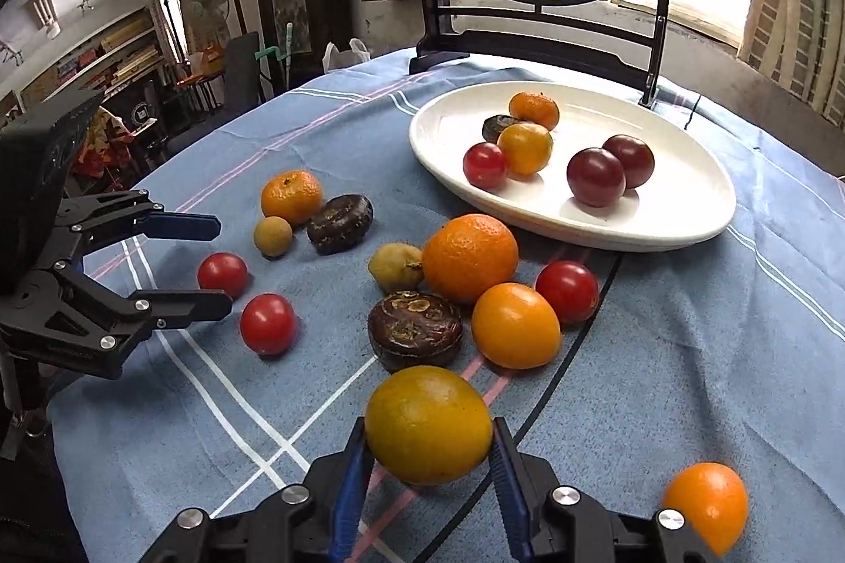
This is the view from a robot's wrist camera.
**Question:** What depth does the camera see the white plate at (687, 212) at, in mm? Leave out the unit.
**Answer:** 199

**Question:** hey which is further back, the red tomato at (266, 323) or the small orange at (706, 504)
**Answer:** red tomato

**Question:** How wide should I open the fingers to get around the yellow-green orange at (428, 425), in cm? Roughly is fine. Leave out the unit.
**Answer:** 4

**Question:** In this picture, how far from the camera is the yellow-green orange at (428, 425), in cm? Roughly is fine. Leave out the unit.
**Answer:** 10

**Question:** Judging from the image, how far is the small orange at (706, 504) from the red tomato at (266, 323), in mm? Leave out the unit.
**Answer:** 191

